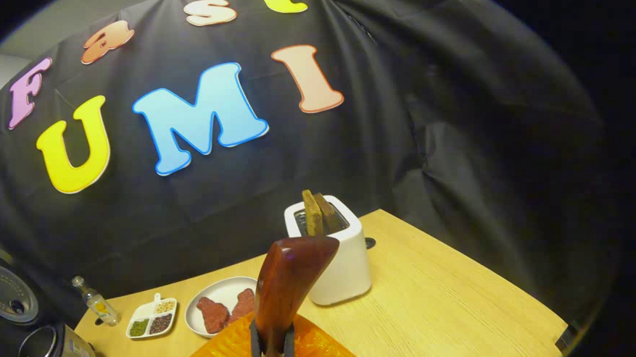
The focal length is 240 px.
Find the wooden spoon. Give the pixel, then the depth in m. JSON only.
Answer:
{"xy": [286, 290], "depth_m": 0.084}

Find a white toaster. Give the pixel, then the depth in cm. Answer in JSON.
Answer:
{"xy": [347, 267], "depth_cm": 36.1}

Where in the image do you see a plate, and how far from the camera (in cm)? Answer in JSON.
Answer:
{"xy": [222, 305], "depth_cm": 40.6}

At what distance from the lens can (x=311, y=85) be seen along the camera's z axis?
708 mm

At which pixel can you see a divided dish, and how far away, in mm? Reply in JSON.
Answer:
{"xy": [152, 318], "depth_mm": 372}

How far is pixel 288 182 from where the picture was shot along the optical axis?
0.710 metres

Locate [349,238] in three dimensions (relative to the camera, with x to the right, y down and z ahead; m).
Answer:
(0.052, 0.104, 0.351)

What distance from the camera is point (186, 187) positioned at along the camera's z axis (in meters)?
0.597

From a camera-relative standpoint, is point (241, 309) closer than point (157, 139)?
Yes

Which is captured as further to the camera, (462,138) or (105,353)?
(462,138)

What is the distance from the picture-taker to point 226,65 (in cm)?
60.6

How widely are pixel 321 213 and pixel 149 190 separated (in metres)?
0.523

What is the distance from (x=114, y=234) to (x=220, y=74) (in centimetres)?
67.2

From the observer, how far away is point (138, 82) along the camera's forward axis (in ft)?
1.667

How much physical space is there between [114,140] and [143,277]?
538 millimetres

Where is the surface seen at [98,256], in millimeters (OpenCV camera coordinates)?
(-730, 269, 474)

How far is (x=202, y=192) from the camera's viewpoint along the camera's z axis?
2.026 ft

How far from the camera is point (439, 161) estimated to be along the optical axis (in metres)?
0.742

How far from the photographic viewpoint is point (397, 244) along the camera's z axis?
0.527 meters

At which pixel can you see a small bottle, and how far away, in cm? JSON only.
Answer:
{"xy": [96, 302], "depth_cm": 31.3}

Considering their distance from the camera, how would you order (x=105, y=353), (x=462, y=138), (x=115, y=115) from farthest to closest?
1. (x=462, y=138)
2. (x=115, y=115)
3. (x=105, y=353)

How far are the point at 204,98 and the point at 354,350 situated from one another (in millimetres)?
770
